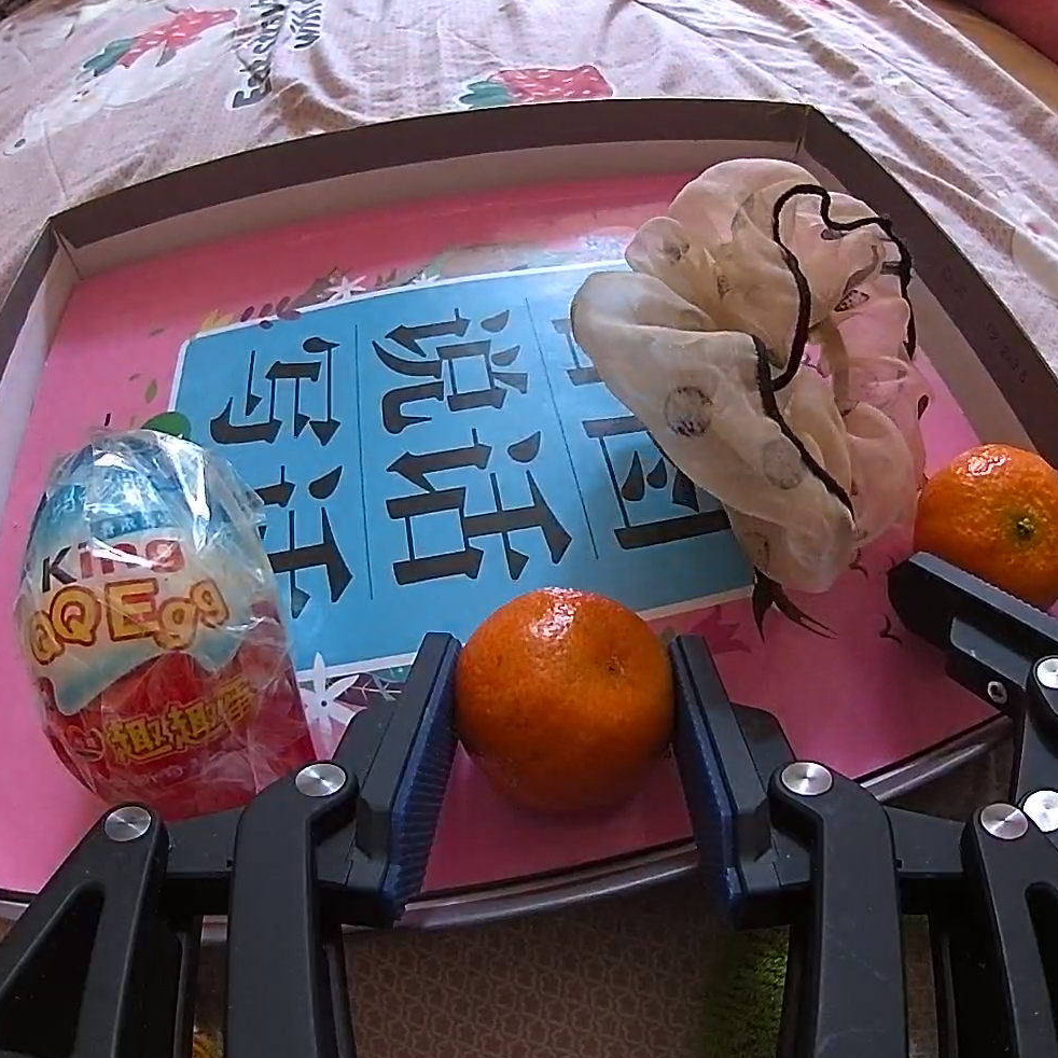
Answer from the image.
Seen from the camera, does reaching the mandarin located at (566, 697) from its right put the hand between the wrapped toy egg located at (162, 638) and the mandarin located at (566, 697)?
No.
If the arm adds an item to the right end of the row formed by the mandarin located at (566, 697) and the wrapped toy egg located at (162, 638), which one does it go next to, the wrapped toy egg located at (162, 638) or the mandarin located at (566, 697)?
The mandarin.
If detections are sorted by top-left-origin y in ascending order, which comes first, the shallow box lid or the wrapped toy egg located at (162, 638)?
The shallow box lid.
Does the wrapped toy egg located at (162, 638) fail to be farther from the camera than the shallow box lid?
Yes.
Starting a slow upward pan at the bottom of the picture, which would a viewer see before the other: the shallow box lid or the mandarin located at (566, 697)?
The mandarin.
